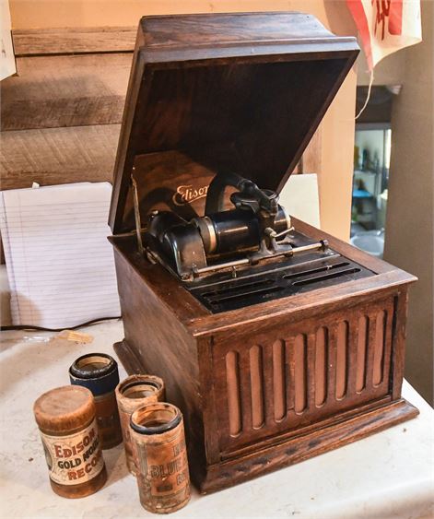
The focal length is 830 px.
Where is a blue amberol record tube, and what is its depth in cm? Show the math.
Pixel: (101, 392)
Edges: (89, 353), (114, 445)
Apparent size = √((114 - 89)² + (445 - 353)²) = 95 px
Physical size ≈ 11.8 cm
Depth = focal length · physical size / apparent size = 830 · 11.8 / 95 = 103.1 cm
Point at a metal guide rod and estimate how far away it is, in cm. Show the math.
Pixel: (247, 260)
Edges: (193, 272), (327, 243)
Apparent size = √((327 - 193)² + (272 - 243)²) = 137 px
Physical size ≈ 17.9 cm
Depth = focal length · physical size / apparent size = 830 · 17.9 / 137 = 108.4 cm
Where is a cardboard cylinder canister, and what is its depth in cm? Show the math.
Pixel: (71, 441)
Edges: (60, 387), (81, 497)
Apparent size = √((81 - 60)² + (497 - 387)²) = 112 px
Physical size ≈ 12.7 cm
Depth = focal length · physical size / apparent size = 830 · 12.7 / 112 = 94.1 cm
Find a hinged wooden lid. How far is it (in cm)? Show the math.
Pixel: (220, 105)
Edges: (113, 184), (327, 31)
Apparent size = √((327 - 113)² + (184 - 31)²) = 263 px
Physical size ≈ 33.9 cm
Depth = focal length · physical size / apparent size = 830 · 33.9 / 263 = 107.0 cm
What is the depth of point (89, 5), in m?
1.30
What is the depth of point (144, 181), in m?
1.14
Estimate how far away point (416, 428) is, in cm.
104.3
